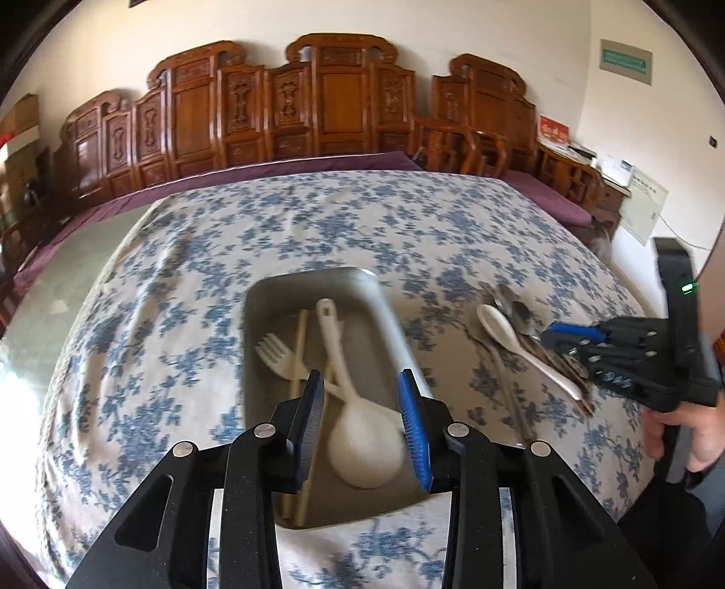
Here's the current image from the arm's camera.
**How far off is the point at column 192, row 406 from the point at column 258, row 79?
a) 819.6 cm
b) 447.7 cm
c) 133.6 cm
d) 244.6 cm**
c

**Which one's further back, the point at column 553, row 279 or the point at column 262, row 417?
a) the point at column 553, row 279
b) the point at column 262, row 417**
a

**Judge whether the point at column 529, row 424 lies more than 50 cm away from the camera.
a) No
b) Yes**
a

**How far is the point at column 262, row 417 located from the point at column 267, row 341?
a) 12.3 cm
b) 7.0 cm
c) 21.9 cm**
b

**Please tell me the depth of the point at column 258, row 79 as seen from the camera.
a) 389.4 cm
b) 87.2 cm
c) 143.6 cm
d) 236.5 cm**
b

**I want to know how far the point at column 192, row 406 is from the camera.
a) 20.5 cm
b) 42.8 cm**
a

